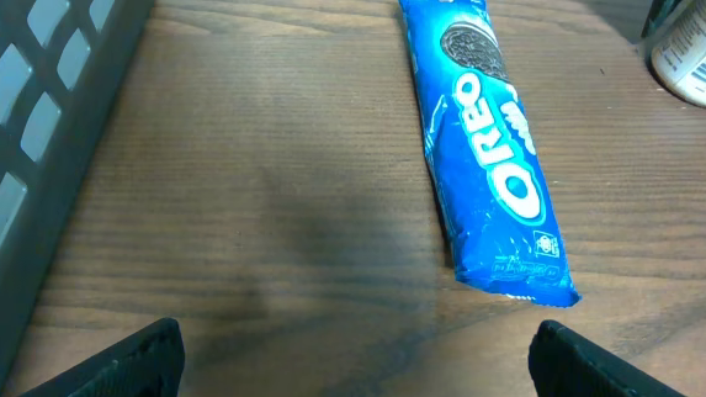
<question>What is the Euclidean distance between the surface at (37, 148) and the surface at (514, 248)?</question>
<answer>About 19.1 cm.</answer>
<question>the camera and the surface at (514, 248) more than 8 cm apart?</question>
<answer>yep</answer>
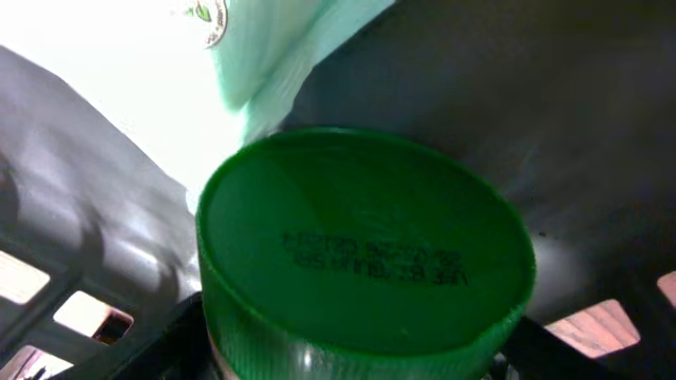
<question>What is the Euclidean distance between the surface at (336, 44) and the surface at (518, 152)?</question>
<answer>About 6.0 cm.</answer>
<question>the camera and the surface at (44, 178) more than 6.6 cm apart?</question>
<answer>yep</answer>
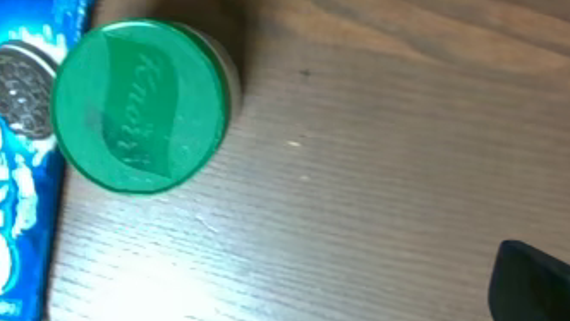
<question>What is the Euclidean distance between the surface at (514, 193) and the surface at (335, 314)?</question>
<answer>About 10.6 cm.</answer>
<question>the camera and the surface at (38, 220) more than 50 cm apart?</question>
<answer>nope</answer>
